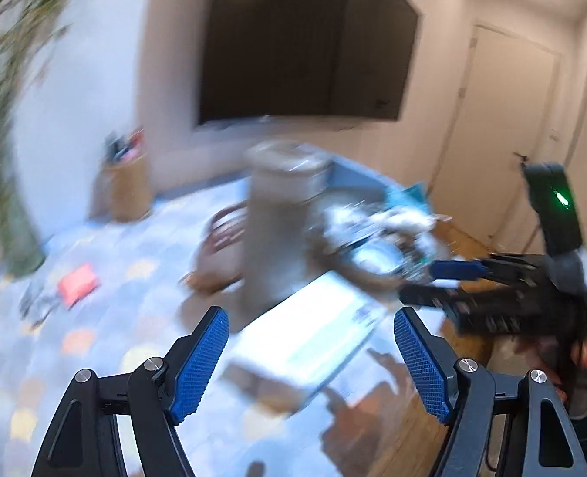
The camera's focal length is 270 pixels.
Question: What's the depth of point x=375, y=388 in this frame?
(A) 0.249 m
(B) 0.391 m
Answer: A

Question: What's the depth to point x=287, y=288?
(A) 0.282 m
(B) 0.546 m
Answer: A

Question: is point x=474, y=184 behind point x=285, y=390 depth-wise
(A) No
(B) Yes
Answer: B

